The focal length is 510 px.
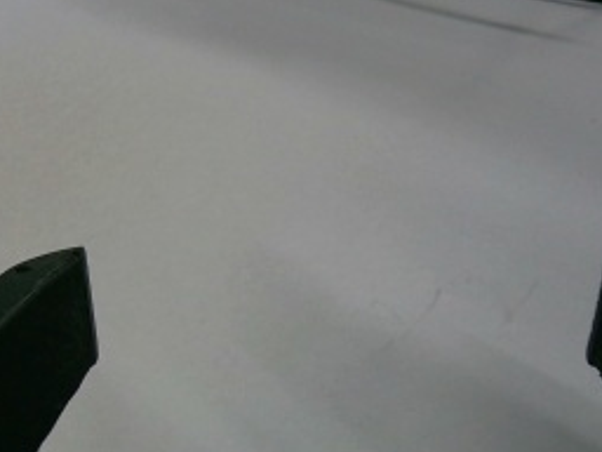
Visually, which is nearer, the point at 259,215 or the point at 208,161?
the point at 259,215

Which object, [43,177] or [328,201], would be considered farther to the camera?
[43,177]

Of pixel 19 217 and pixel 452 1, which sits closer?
pixel 19 217

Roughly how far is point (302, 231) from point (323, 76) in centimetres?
7.5

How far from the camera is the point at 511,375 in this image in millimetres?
123

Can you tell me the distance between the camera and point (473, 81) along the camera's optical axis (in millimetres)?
185

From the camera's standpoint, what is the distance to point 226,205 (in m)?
0.17

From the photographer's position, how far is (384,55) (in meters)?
0.20

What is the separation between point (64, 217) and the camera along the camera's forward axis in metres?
0.19

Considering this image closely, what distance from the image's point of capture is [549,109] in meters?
0.17

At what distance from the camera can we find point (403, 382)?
12.7 cm

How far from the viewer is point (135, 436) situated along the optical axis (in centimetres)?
13.3

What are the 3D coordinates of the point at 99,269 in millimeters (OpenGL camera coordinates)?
(-67, -15, -169)

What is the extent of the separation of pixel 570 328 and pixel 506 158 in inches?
2.28

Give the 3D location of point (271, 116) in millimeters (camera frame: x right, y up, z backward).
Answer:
(-11, 42, -196)

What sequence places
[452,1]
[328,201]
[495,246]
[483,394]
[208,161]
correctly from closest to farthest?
[483,394] < [495,246] < [328,201] < [208,161] < [452,1]

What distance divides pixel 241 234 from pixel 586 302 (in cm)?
10.0

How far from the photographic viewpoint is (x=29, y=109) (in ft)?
0.77

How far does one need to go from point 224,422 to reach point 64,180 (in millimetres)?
121

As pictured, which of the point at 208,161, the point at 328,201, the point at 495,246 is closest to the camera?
the point at 495,246

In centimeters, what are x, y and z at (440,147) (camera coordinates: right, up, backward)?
(4.6, 2.6, -17.0)

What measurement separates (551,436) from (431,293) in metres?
0.04
